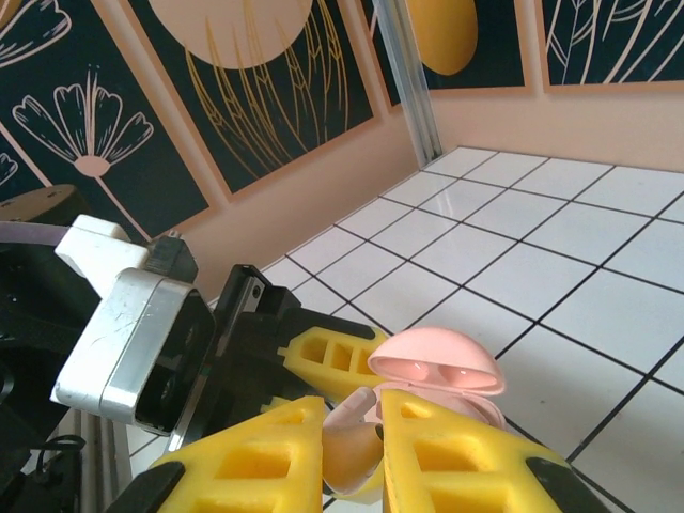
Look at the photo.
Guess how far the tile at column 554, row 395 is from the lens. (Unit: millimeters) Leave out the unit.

338

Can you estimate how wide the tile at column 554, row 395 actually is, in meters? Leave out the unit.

0.091

